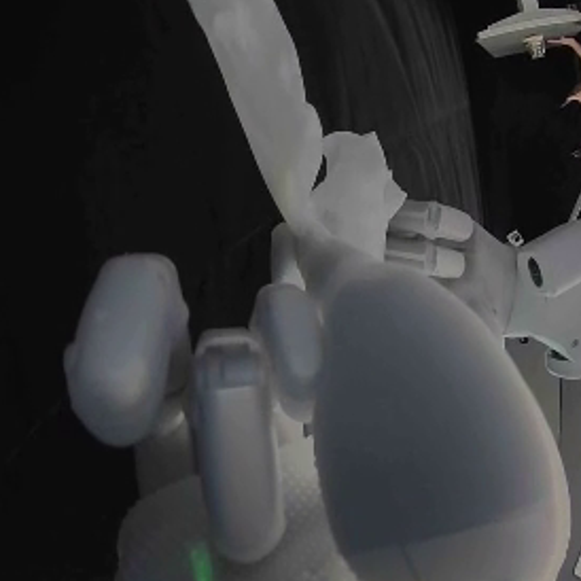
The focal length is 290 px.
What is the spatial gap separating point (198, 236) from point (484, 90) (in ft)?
7.915

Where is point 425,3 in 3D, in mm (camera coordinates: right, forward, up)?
(666, 1177, 1306)

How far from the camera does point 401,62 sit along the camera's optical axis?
1021mm

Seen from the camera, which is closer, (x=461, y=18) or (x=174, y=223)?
(x=174, y=223)

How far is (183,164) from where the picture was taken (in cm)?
49.2

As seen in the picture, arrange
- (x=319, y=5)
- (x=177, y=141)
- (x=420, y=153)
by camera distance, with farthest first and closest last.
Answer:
(x=420, y=153)
(x=319, y=5)
(x=177, y=141)

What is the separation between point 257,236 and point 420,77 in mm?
1140

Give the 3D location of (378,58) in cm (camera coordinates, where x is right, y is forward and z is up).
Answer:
(29.0, 89.6, 69.1)

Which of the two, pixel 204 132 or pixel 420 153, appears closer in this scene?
pixel 204 132

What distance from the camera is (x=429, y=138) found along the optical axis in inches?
49.09

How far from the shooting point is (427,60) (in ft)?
3.972

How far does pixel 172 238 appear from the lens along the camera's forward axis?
1.615 feet

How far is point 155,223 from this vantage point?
0.469m

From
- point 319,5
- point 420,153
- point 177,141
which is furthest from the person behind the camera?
point 420,153

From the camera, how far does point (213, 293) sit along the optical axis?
1.819 feet

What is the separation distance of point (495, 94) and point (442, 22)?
29.00 inches

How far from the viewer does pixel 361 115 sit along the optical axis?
0.855m

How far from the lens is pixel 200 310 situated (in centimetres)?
53.5

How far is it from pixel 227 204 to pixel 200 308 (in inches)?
6.66

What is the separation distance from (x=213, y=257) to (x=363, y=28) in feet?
2.715

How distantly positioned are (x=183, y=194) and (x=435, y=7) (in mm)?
1812

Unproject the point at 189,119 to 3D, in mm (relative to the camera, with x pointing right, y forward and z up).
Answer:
(-193, 488, 246)
